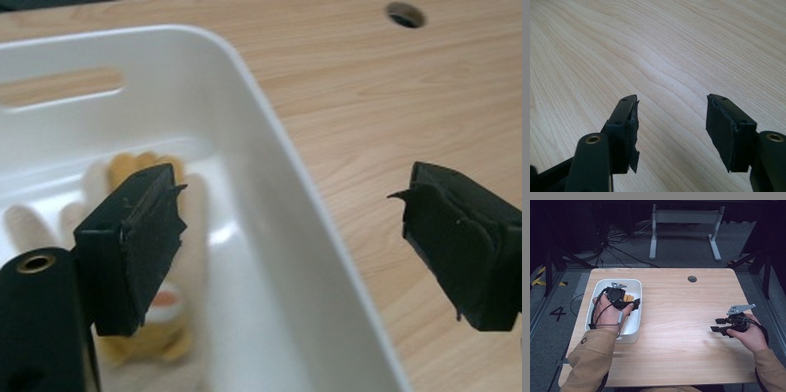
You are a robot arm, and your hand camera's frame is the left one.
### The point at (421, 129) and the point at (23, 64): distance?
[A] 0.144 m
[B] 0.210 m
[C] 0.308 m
C

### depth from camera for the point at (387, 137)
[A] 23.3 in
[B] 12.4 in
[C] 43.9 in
B

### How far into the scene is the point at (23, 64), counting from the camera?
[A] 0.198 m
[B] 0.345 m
A

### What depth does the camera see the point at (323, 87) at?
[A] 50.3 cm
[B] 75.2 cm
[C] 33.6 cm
C

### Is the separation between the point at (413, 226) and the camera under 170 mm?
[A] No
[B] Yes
B

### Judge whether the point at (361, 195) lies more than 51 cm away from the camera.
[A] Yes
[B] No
B

